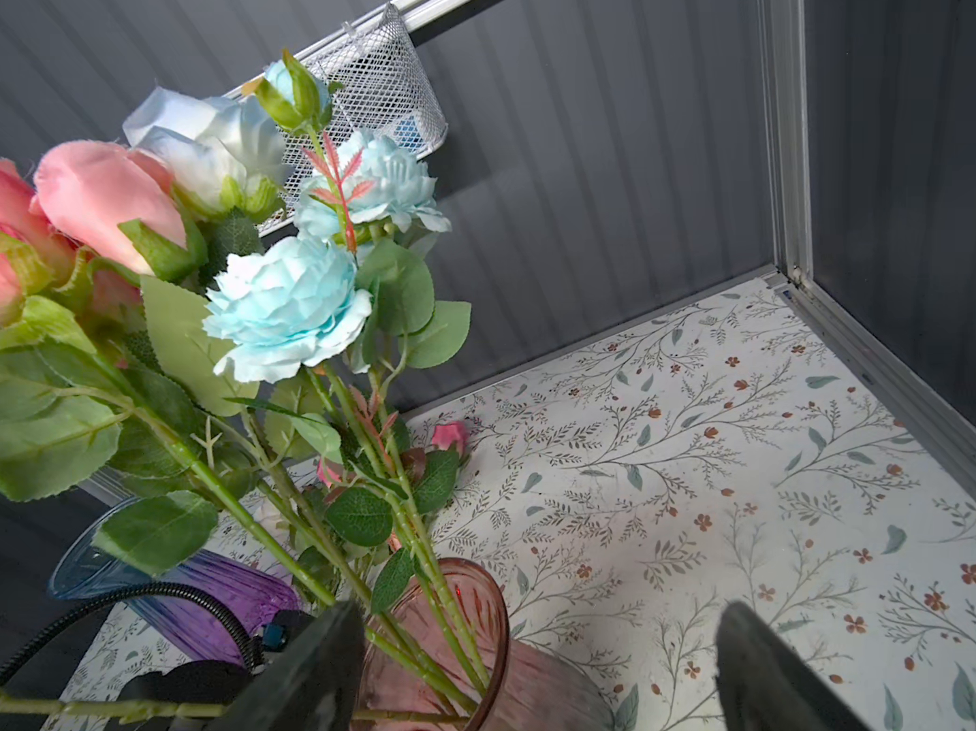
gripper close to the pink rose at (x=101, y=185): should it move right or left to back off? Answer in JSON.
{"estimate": "right"}
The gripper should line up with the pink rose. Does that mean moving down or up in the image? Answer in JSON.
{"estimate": "up"}
